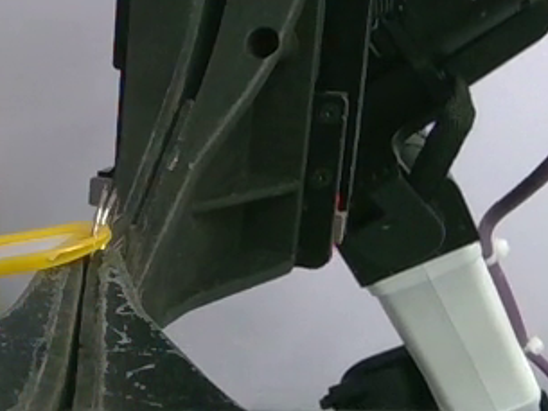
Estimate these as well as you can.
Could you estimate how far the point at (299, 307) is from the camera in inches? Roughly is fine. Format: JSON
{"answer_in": 33}

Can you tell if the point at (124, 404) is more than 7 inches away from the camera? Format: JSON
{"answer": false}

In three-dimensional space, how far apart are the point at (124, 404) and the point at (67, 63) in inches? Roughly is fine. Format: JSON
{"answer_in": 31}

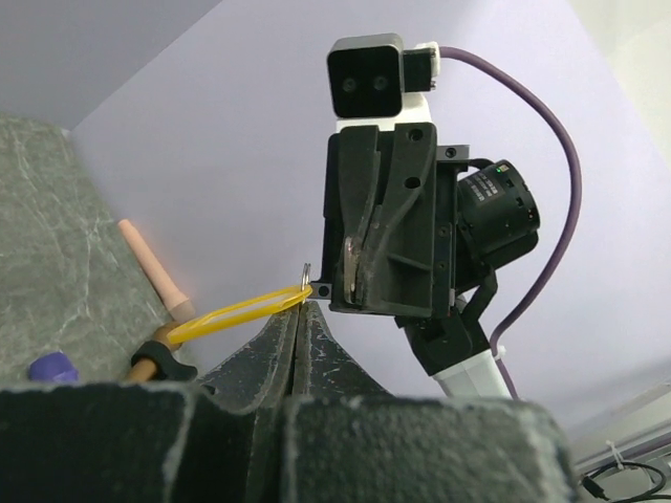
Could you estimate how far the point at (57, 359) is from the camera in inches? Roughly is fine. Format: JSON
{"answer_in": 21}

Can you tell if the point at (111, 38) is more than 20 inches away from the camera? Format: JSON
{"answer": true}

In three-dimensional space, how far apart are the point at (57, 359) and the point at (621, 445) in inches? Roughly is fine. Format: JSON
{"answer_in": 33}

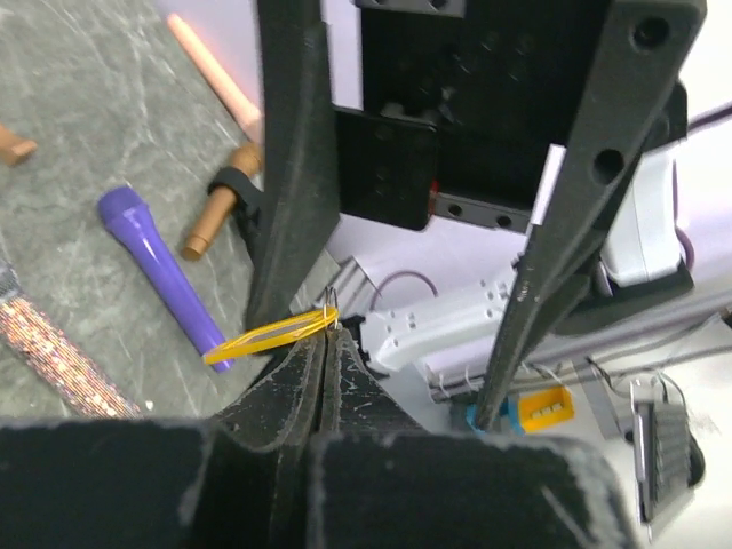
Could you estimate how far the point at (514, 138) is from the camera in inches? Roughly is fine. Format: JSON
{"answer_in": 7}

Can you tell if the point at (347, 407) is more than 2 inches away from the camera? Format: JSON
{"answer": true}

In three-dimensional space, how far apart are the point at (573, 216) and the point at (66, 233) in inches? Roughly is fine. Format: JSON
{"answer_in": 20}

